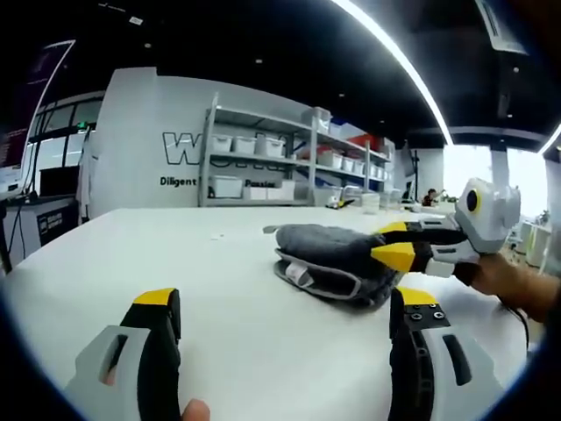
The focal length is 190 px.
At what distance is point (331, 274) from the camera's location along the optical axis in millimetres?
200

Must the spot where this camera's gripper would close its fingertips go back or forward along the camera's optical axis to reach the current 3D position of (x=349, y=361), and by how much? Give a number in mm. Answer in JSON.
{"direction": "back", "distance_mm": 26}

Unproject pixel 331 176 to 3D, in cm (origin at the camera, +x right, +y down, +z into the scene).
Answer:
(101.6, -70.3, 379.1)

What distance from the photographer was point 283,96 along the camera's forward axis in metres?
2.966

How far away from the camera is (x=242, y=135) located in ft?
8.776

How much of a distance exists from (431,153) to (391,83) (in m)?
3.827

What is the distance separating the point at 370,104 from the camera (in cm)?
305.5

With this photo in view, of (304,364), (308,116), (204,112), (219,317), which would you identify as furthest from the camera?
(308,116)

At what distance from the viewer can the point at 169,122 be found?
2.039m

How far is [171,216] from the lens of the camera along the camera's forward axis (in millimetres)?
630

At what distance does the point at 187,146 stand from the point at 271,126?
1.284m

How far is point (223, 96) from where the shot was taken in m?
2.404

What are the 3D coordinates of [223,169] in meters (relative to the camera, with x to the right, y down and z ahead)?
(-0.879, -0.594, 2.595)

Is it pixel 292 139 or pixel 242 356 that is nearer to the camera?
pixel 242 356

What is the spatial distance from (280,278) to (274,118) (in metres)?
2.437

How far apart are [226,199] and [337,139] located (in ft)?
6.797

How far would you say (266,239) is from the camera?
17.18 inches

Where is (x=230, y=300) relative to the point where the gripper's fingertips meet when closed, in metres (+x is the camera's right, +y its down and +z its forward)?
(-0.057, 0.051, 0.061)

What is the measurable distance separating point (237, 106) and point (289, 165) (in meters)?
1.323

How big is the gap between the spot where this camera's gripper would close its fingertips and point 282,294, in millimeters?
99

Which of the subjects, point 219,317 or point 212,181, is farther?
point 212,181

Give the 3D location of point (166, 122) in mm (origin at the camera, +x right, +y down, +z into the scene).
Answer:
(-1638, -1230, 2015)

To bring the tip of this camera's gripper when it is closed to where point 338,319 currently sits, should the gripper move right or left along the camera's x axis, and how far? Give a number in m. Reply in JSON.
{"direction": "right", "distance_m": 0.058}

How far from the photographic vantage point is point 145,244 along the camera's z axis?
308 mm

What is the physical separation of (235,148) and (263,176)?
32.65 inches

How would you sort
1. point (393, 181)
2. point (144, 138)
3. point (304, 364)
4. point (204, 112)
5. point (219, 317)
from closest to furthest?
1. point (304, 364)
2. point (219, 317)
3. point (144, 138)
4. point (204, 112)
5. point (393, 181)

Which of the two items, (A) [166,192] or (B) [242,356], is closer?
(B) [242,356]
